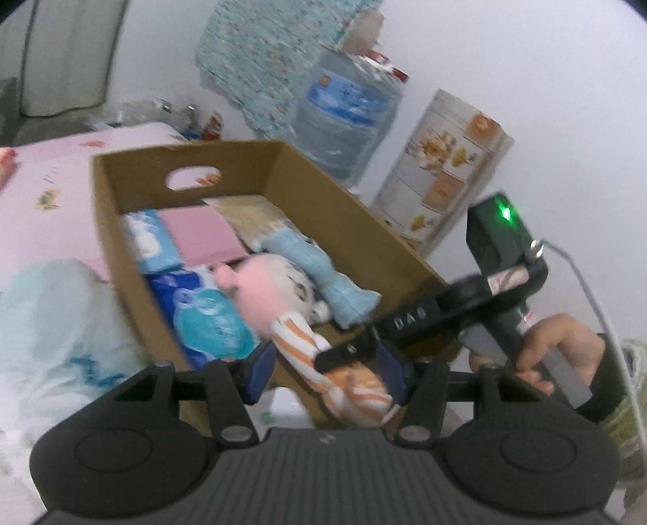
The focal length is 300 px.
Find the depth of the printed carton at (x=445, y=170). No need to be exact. 25 inches
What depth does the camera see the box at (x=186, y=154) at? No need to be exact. 13 inches
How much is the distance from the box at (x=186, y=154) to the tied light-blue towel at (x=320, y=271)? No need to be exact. 9 inches
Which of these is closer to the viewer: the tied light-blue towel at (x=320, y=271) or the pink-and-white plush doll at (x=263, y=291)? the pink-and-white plush doll
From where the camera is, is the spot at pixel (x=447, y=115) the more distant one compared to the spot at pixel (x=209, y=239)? yes
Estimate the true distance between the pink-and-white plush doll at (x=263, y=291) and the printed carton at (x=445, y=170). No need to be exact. 22 inches
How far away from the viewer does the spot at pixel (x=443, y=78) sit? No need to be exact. 27 inches
